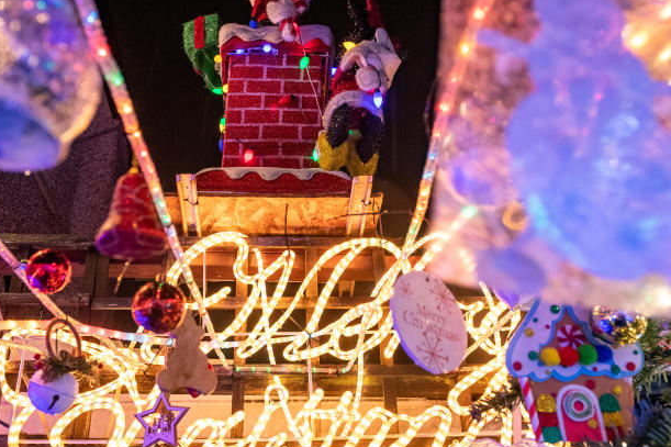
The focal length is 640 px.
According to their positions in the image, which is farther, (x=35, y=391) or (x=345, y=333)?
(x=345, y=333)

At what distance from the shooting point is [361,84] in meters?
3.86

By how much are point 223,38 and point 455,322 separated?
3018 mm

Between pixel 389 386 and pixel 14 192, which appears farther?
pixel 14 192

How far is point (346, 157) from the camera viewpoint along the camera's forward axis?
3.87m

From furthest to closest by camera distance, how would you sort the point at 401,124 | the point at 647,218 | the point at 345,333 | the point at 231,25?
the point at 401,124, the point at 231,25, the point at 345,333, the point at 647,218

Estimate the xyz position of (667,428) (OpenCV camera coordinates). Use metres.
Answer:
(0.78, 0.48, 1.57)

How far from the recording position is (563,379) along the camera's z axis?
6.13 feet

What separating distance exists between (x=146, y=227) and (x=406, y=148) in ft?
13.7

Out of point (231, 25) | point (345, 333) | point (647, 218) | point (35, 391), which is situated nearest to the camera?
point (647, 218)

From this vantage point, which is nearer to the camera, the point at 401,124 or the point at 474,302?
the point at 474,302

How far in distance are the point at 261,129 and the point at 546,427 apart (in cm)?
283

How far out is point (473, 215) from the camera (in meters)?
1.32

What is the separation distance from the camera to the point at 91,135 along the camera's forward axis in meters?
7.66

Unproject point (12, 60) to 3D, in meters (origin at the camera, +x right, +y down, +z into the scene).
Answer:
(-0.55, -0.28, 1.06)

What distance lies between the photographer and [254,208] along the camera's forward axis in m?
3.61

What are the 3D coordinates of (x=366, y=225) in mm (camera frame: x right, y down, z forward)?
(182, 12, 3883)

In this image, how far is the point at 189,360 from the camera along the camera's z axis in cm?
226

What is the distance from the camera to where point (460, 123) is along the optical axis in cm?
134

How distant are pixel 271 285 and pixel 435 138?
11.5 feet

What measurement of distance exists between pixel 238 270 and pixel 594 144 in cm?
220

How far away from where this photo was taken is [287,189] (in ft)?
11.5

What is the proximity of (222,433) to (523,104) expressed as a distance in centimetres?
235
